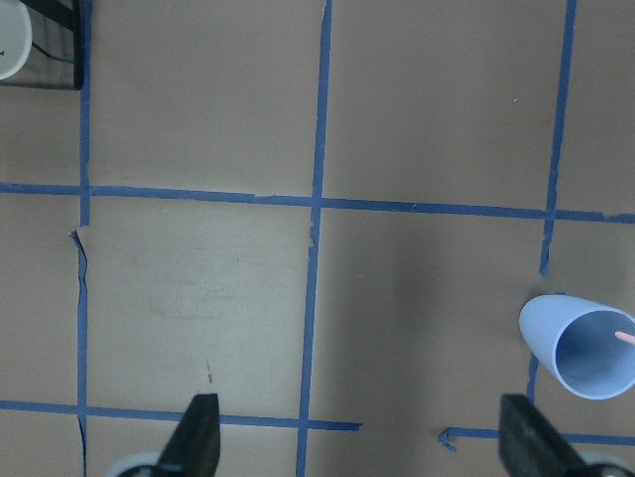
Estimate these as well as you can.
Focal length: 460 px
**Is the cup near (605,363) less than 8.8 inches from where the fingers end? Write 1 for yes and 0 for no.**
0

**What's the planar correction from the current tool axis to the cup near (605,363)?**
9.7 inches right / 3.3 inches down

